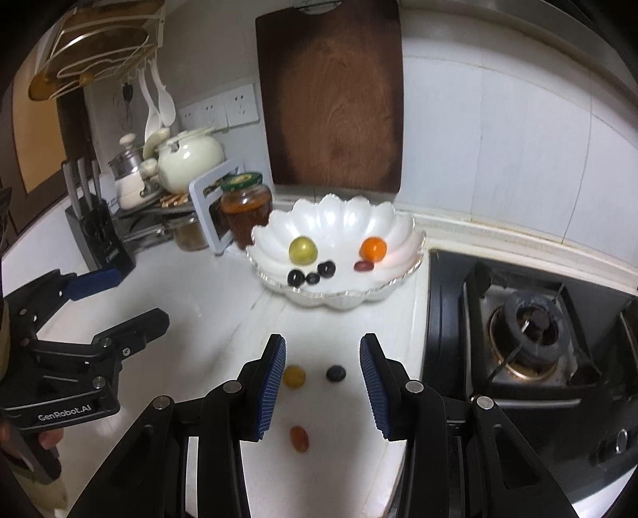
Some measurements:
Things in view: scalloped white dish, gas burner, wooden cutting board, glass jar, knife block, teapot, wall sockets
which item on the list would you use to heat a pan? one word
Burner

The yellow fruit at (294, 377) is how far from the camera? Roughly is fine.
252 mm

How far would I have to move to get from the dark grape at (335, 373) to the orange fruit at (373, 248) in a straight line? Roughly is fine.
214 mm

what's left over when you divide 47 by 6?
5 left over

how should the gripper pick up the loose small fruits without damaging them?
Close the fingers slowly and use a light grip so they don't get squashed or roll away.

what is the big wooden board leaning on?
It's leaning against the tiled wall at the back of the counter.

